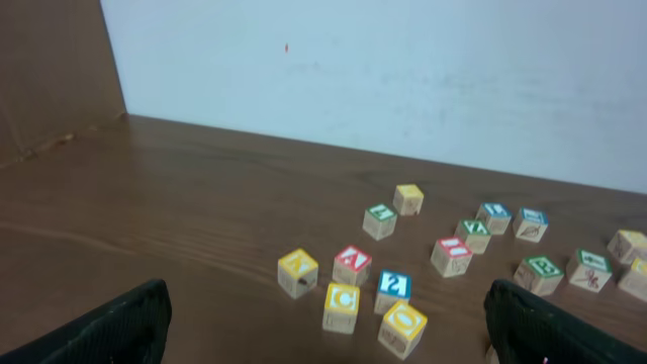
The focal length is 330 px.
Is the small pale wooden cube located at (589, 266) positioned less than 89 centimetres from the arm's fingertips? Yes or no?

Yes.

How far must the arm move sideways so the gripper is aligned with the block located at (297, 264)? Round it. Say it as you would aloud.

Three centimetres to the left.

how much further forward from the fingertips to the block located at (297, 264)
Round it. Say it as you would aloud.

Nineteen centimetres.

